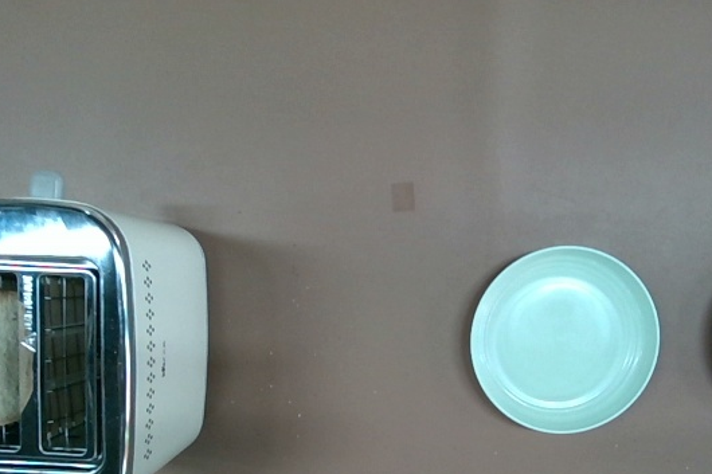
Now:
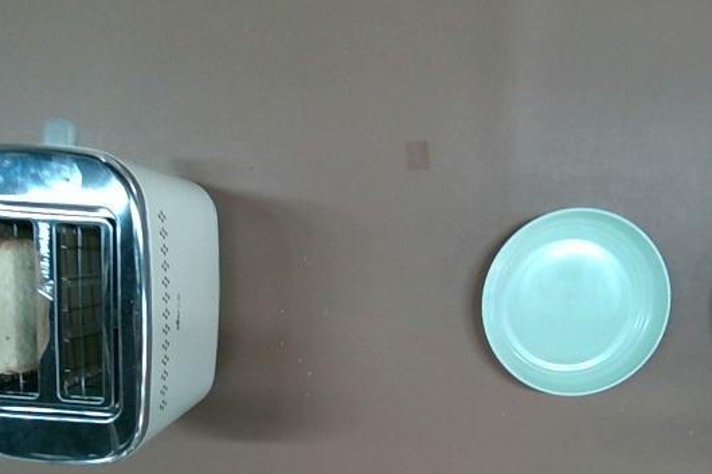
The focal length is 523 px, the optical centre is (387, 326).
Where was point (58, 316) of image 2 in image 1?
[41, 367]
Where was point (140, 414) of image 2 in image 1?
[123, 464]
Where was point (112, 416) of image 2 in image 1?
[94, 468]
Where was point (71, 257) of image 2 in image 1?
[56, 307]
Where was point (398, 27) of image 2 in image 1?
[381, 74]
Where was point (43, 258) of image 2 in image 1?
[27, 310]
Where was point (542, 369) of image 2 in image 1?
[533, 407]
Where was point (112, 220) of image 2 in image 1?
[95, 271]
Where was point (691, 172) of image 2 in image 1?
[674, 208]
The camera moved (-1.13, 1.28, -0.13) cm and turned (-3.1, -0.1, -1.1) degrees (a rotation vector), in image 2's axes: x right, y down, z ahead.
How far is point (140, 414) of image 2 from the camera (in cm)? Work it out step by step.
In image 1: (123, 464)
Lens distortion: small
Corrected for the turn = (123, 464) rotated by (3.1, 0.1, 1.1) degrees = (125, 429)
Shift in x = 125 - 140 = -15 px
Pixels from centre = 125 - 387 = -262 px
Depth = (focal length * move right - pixels from centre * move ahead) / shift = (523 * (-1.13) - (-262) * (-0.13)) / (-15) = (-590.99 - 34.06) / (-15) = -625.05 / (-15) = 41.7 cm
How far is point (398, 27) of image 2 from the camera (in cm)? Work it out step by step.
In image 1: (381, 74)
Lens distortion: small
Corrected for the turn = (381, 74) rotated by (3.1, 0.1, 1.1) degrees = (387, 38)
Shift in x = 387 - 398 = -11 px
Pixels from centre = 387 - 387 = 0 px
Depth = (focal length * move right - pixels from centre * move ahead) / shift = (523 * (-1.13) - 0 * (-0.13)) / (-11) = (-590.99 - 0) / (-11) = -590.99 / (-11) = 53.7 cm
